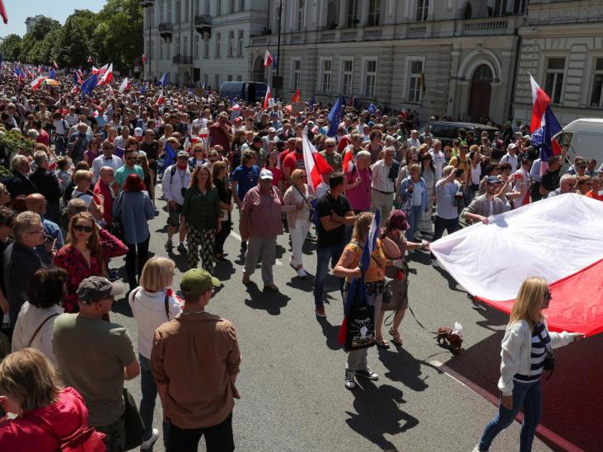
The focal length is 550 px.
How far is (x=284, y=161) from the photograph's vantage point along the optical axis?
10.6m

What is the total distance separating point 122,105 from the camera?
2198 cm

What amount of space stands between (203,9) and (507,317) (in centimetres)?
6550

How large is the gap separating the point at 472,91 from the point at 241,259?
24.3 m

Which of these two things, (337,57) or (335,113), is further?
(337,57)

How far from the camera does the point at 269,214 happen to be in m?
7.83

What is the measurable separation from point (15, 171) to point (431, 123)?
54.2 ft

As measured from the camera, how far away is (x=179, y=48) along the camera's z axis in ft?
238

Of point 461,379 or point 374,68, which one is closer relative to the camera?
point 461,379

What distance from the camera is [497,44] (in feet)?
90.7

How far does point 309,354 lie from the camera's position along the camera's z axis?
6167 millimetres

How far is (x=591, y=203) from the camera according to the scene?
6.75 metres

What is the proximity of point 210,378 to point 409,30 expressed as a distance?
33662 millimetres

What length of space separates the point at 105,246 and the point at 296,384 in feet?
7.73

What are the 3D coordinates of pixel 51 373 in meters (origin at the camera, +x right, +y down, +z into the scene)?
(-1.21, 0.72, 2.79)

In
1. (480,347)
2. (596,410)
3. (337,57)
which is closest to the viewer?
(596,410)

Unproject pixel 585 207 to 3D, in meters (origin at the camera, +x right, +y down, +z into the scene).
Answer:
(3.58, -0.24, 6.74)

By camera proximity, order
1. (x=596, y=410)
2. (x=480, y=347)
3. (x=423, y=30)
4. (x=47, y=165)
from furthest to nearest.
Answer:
(x=423, y=30), (x=47, y=165), (x=480, y=347), (x=596, y=410)

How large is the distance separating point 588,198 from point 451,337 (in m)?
2.64

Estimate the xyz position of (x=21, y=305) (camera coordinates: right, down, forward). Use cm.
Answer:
(-232, 66, 479)

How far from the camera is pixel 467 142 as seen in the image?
18.1 m

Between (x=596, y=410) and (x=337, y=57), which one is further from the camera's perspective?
(x=337, y=57)

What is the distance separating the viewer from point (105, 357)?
3504mm
